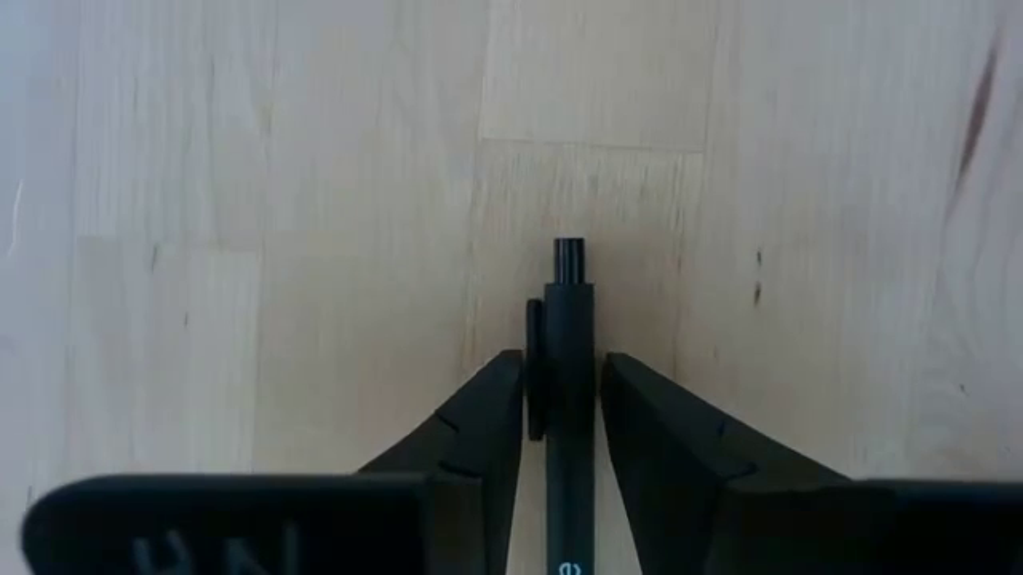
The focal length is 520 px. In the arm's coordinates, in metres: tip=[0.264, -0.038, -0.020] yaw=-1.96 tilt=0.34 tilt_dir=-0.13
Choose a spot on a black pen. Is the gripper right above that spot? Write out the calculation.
Black pen: at (569, 398)
Going straight down, the gripper lands at: (564, 382)
Error right in the picture ≈ 0.001 m
Error up in the picture ≈ -0.001 m
Picture right, in the arm's axes = (cos(yaw), sin(yaw)) = (cos(-1.96), sin(-1.96)) = (-0.379, -0.925)
Picture up, in the arm's axes = (-sin(yaw), cos(yaw)) = (0.925, -0.379)
Move = error right * picture right + error up * picture up = 0.001 * (-0.379, -0.925) + (-0.001) * (0.925, -0.379) = (-0.001, -0.001) m
New position = tip + move = (0.264, -0.038) + (-0.001, -0.001) = (0.263, -0.039) m
Distance to move = sqrt((-0.001)^2 + (-0.001)^2) = 0.001 m
Lined up (within 0.02 m)? 0.001 < 0.02, so yes
